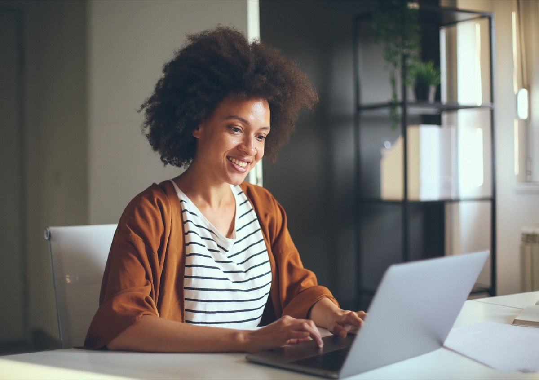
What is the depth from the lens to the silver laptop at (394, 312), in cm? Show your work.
Opposite edges: (245, 358), (471, 289)
Real size across the view ~ 38.1 cm
Apparent size = sqrt((471 - 245)**2 + (358 - 289)**2) = 236 px
Focal length ~ 560 px
Distance = focal length * real size / apparent size = 560 * 38.1 / 236 = 90.4 cm
